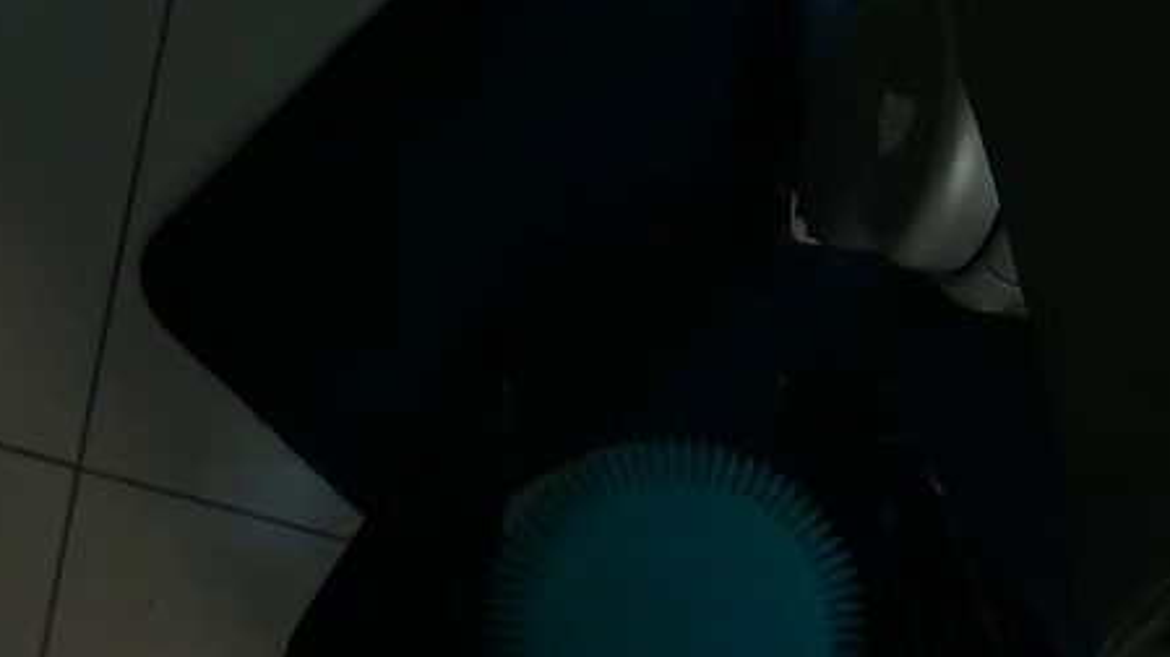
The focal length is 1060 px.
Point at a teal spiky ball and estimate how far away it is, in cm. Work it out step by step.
Pixel: (673, 587)
Opposite edges: (491, 650), (856, 650)
Size in pixels = 856 - 491 = 365 px
Real size: about 2.7 cm
Depth = focal length * real size / size in pixels = 1060 * 2.7 / 365 = 7.8 cm
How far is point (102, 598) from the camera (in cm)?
62.1
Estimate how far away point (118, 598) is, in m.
0.620
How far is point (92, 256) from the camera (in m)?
0.584
